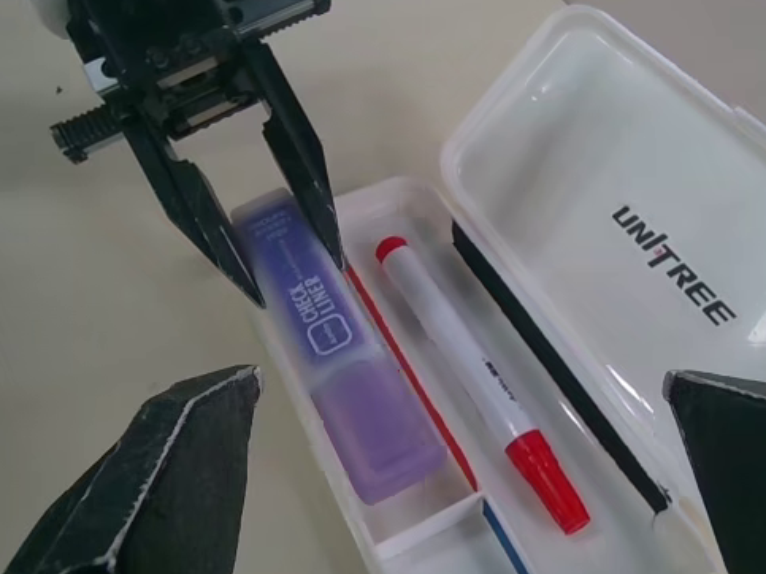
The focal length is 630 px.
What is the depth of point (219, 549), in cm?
8.1
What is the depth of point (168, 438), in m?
0.070
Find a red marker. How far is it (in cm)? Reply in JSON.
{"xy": [505, 414], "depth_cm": 20.6}
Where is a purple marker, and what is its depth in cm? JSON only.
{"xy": [381, 430], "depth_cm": 19.0}
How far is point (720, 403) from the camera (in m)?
0.086
